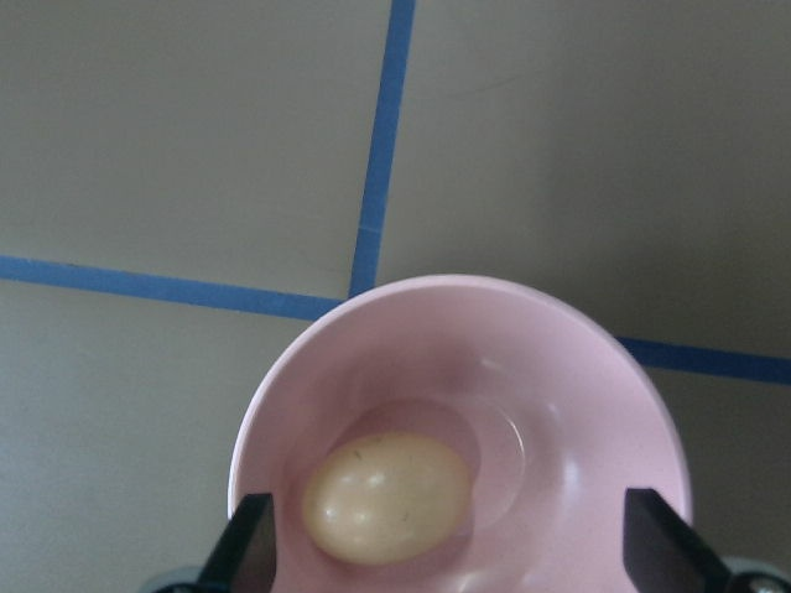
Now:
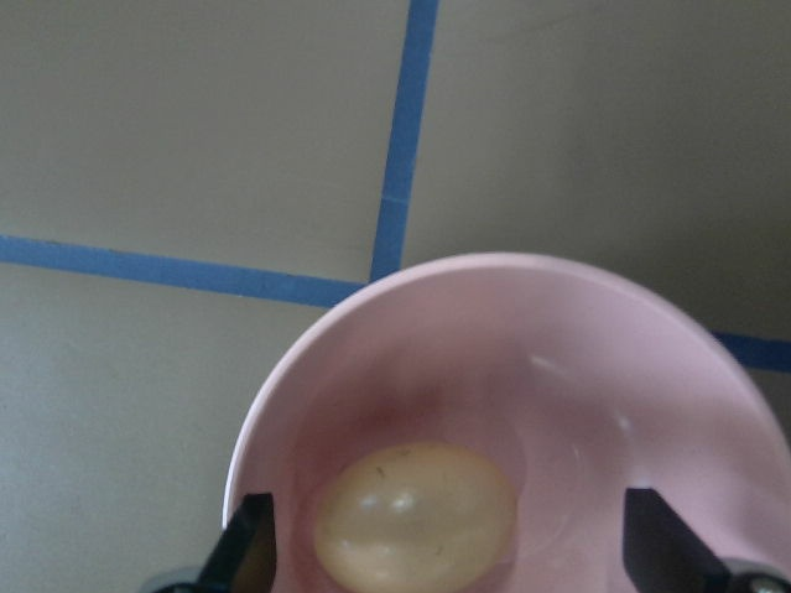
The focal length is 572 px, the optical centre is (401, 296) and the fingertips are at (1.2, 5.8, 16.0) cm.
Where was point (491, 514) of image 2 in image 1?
[449, 489]
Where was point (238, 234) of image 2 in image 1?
[235, 258]
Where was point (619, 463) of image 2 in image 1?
[556, 452]
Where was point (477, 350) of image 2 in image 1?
[438, 355]
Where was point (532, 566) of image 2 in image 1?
[486, 536]
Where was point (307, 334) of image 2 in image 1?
[295, 343]
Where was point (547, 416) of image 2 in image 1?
[497, 410]
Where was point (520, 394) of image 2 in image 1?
[474, 391]
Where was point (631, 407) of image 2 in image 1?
[564, 403]
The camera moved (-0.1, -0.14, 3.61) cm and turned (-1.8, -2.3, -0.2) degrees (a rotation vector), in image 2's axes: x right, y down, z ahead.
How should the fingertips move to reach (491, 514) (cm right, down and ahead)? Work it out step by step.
Match in image 1: (449, 489)
Lens distortion: small
Without the rotation = (449, 489) rotated by (1.8, 2.3, 0.2) degrees = (471, 470)
Disparity in y = 470 - 514 = -44 px
Pixels from centre = 470 - 296 = 174 px
Depth = (focal length * move down - pixels from centre * move ahead) / disparity = (572 * (-0.14) - 174 * 3.61) / (-44) = (-80.08 - 628.14) / (-44) = -708.22 / (-44) = 16.1 cm
Right of the camera = (x - centre x) * depth / focal length = (491 - 401) * 16.1 / 572 = 2.5 cm
Down from the camera = (y - centre y) * depth / focal length = (514 - 296) * 16.1 / 572 = 6.1 cm
From the fingertips = (right, down, depth) - fingertips = (2.5, 6.1, 16.1) - (1.2, 5.8, 16.0) = (1.3, 0.3, 0.1) cm
Between the fingers? yes
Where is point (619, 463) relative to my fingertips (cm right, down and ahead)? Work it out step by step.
Match in image 1: (556, 452)
Lens distortion: small
Without the rotation = (556, 452) rotated by (1.8, 2.3, 0.2) degrees = (579, 435)
Disparity in x = 579 - 619 = -40 px
Pixels from centre = 579 - 401 = 178 px
Depth = (focal length * move right - pixels from centre * move ahead) / disparity = (572 * (-0.1) - 178 * 3.61) / (-40) = (-57.2 - 642.58) / (-40) = -699.78 / (-40) = 17.5 cm
Right of the camera = (x - centre x) * depth / focal length = (619 - 401) * 17.5 / 572 = 6.7 cm
Down from the camera = (y - centre y) * depth / focal length = (463 - 296) * 17.5 / 572 = 5.1 cm
From the fingertips = (right, down, depth) - fingertips = (6.7, 5.1, 17.5) - (1.2, 5.8, 16.0) = (5.5, -0.7, 1.5) cm
Between the fingers? no
